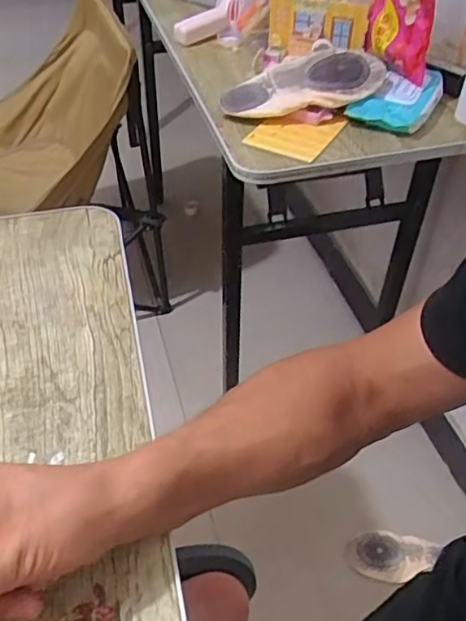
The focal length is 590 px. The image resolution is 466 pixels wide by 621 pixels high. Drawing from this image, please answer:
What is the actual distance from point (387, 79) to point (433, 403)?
1.783 ft

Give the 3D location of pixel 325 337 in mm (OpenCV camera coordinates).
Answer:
(254, 76, 1611)

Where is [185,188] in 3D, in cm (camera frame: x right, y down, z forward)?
(-15.1, -37.9, 185.4)

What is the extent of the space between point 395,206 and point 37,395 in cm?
80.5

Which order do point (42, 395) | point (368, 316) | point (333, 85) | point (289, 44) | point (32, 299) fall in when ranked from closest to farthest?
point (42, 395)
point (32, 299)
point (333, 85)
point (289, 44)
point (368, 316)

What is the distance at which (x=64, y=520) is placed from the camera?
0.997 feet

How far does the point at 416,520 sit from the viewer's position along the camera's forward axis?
1116 millimetres

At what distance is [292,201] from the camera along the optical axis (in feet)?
3.344

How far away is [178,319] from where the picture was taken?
1546 mm

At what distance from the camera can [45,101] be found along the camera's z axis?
1.459 m

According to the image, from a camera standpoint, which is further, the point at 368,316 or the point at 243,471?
the point at 368,316

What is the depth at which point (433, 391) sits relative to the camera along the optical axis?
405mm

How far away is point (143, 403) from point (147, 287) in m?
1.032

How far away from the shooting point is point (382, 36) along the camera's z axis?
2.650 feet

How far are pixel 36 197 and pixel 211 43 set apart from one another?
773mm

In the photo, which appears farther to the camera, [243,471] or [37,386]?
[37,386]

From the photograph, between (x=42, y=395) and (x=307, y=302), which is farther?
(x=307, y=302)

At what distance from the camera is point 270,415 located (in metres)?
0.403

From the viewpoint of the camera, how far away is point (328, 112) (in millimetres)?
771

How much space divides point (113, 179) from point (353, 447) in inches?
63.92

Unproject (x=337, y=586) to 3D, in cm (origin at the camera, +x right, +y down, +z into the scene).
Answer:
(21.6, 57.3, 119.0)

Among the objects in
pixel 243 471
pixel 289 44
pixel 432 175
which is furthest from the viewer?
pixel 432 175

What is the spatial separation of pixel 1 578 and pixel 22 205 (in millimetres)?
1424
